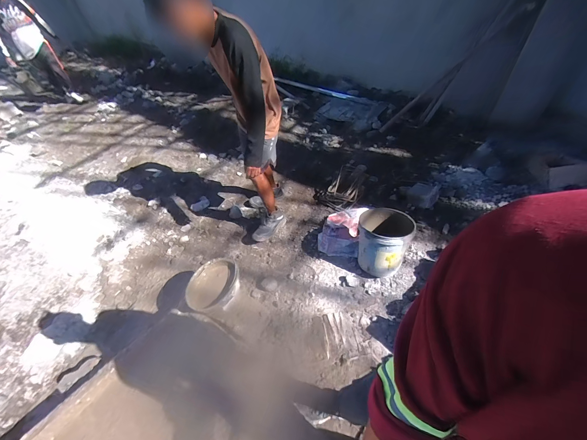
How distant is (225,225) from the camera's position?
215.4cm

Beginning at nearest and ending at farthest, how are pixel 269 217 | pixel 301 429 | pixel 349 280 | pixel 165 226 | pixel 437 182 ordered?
pixel 301 429 → pixel 349 280 → pixel 269 217 → pixel 165 226 → pixel 437 182

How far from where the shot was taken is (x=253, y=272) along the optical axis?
6.015ft

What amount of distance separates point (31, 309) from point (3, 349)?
25.7 cm

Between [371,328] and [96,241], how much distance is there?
220.4cm

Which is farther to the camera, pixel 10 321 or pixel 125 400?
pixel 10 321

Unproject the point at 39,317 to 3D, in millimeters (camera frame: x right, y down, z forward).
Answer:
(-1712, 657, 1801)

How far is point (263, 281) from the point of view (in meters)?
1.782

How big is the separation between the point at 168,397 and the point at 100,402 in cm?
29.3

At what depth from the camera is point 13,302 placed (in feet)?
6.300

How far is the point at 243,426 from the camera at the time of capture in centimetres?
117.6

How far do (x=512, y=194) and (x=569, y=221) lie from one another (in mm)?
2695

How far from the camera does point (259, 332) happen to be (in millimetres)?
1489

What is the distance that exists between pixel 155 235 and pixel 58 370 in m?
1.001

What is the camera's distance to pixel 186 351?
1354mm

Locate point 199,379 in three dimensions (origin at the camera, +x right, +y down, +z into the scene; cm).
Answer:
(-45.1, 76.7, 128.6)

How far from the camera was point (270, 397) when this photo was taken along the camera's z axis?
127.9 cm

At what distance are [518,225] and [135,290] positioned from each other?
211.4cm

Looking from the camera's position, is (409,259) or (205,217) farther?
(205,217)

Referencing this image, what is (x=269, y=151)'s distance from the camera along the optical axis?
5.352ft

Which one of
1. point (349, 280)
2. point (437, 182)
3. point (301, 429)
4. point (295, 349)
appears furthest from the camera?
point (437, 182)

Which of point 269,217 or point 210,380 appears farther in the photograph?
point 269,217

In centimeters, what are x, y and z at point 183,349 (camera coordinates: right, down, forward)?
(-56.0, 65.7, 135.4)
